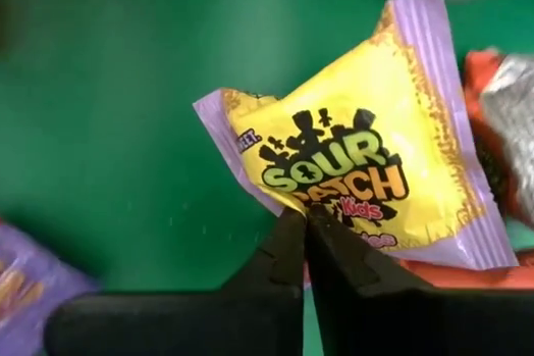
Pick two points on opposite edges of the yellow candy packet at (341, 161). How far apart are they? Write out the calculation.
Actual span ≈ 6.1 cm
Edge pixels: (257, 185), (468, 126)
Span in the image = √((468 − 257)² + (185 − 126)²) = 219 px
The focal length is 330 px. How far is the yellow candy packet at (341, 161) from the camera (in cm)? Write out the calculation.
Distance = focal length × actual span ÷ span in the image = 330 × 6.1 ÷ 219 = 9.2 cm
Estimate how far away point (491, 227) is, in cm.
9.5
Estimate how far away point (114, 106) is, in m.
0.096
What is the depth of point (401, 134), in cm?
8.4
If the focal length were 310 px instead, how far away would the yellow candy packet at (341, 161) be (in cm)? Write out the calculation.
Distance = focal length × actual span ÷ span in the image = 310 × 6.1 ÷ 219 = 8.6 cm
